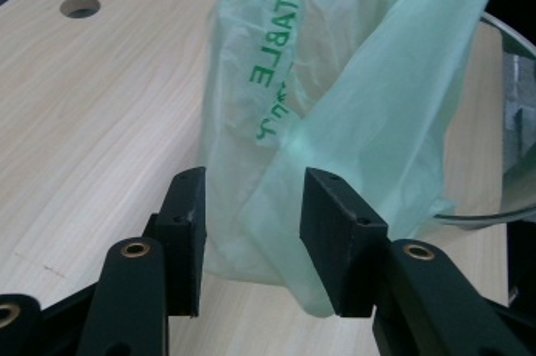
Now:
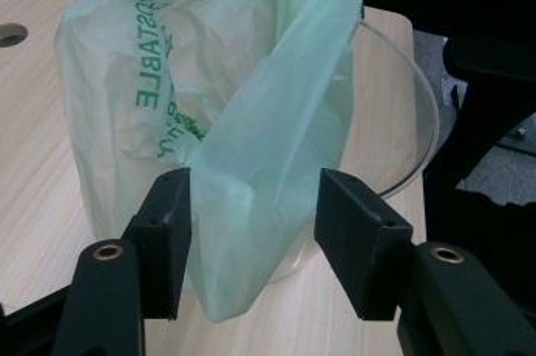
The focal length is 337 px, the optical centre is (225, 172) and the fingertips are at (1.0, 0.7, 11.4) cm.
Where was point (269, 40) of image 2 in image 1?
[373, 18]
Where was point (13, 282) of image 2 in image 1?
[64, 251]
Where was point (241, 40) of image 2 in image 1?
[344, 15]
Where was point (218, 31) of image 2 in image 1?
[320, 4]
